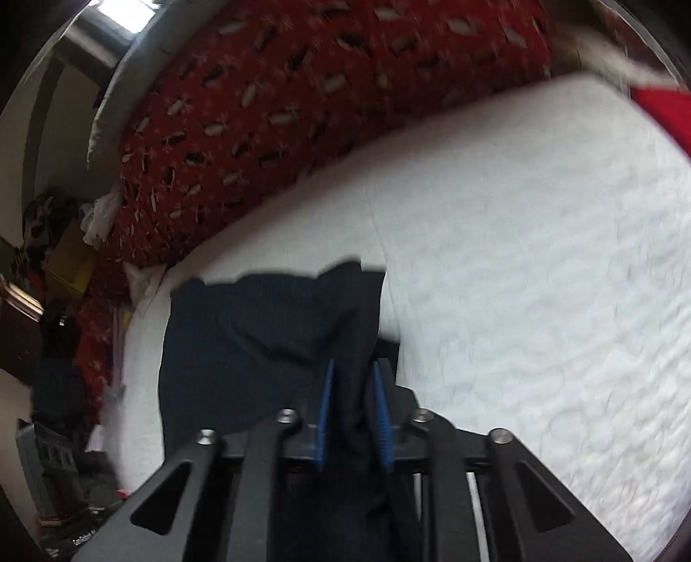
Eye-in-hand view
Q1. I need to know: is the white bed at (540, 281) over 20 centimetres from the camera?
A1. nope

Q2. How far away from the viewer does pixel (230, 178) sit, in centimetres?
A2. The depth is 36.9 centimetres.

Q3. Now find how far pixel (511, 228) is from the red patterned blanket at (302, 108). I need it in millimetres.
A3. About 295 millimetres.

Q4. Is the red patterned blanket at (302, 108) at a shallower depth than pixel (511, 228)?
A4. nope

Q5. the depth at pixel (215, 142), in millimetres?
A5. Depth: 315 millimetres.

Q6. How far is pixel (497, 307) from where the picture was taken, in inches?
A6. Looks like 5.3 inches.

